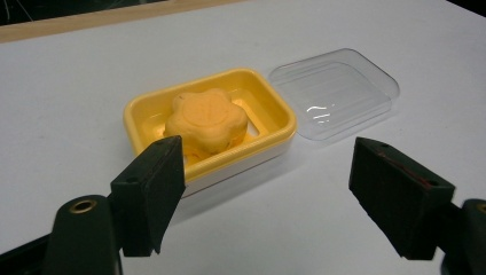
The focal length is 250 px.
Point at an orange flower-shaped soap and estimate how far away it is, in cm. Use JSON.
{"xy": [208, 120], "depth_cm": 18.7}
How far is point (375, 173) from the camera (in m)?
0.08
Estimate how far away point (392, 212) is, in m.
0.08
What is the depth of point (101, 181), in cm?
20.1
